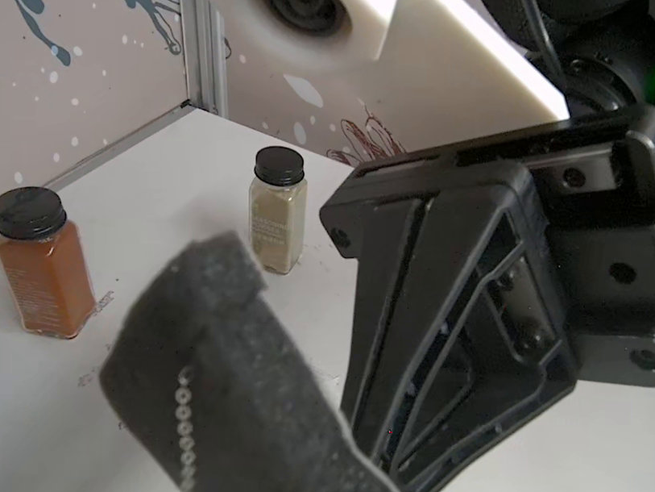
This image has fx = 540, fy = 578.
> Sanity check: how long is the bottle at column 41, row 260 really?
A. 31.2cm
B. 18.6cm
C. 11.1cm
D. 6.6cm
C
